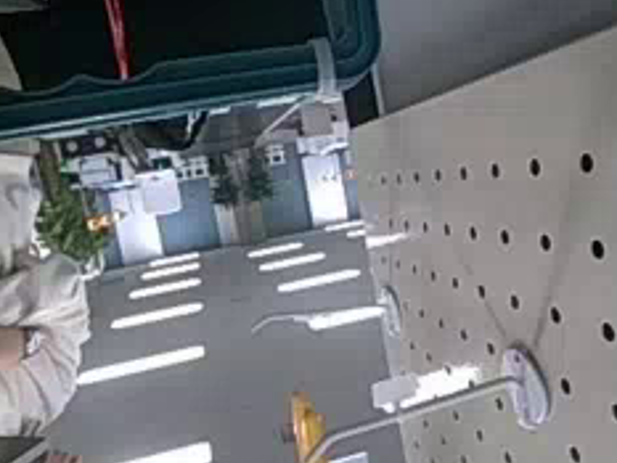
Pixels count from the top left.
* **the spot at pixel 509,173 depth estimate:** 229 millimetres
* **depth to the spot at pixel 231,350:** 4550 millimetres
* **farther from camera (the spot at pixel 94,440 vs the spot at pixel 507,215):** The spot at pixel 94,440
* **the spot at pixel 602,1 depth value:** 199 millimetres
